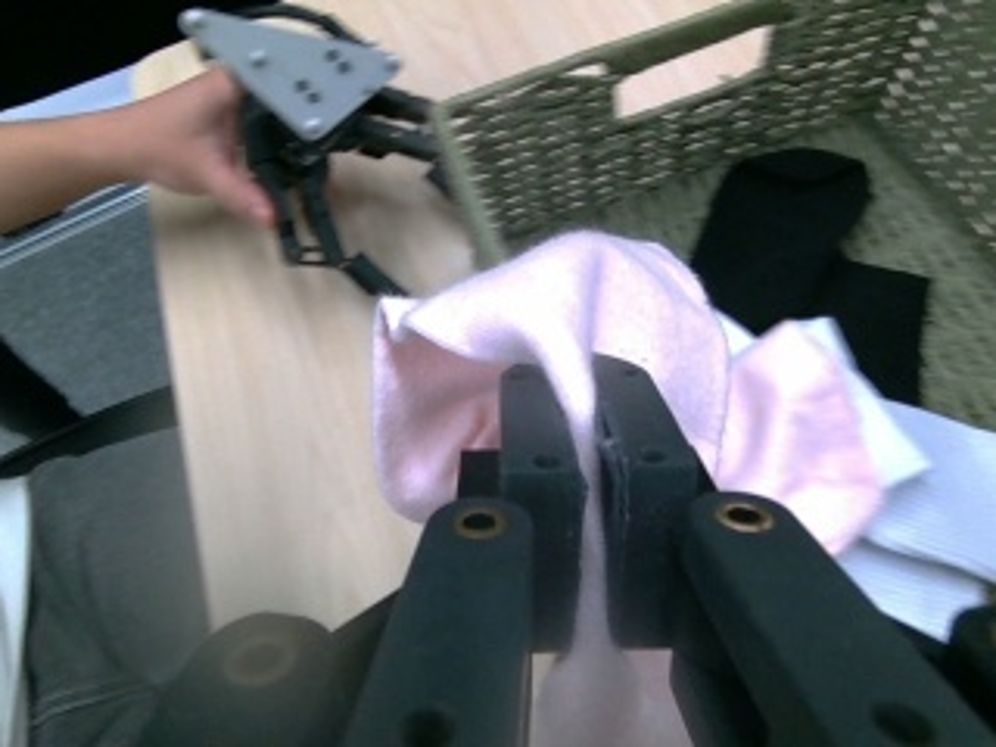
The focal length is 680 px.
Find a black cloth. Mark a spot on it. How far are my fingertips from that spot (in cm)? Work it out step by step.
Where the fingertips would meet: at (563, 412), depth ≈ 11.2 cm
Black cloth: at (779, 272), depth ≈ 33.8 cm
Ahead = object depth − fingertip depth = 33.8 − 11.2 = 22.6 cm
Right of the fingertips ≈ 12.6 cm
Down from the fingertips ≈ -5.7 cm
Total distance = √(ahead² + right² + down²) = √(22.6² + 12.6² + (-5.7)²) = 26.5 cm
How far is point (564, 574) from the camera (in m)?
0.080
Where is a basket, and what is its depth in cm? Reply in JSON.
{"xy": [994, 101], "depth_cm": 31.9}
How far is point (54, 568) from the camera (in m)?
0.430
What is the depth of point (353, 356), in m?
0.390
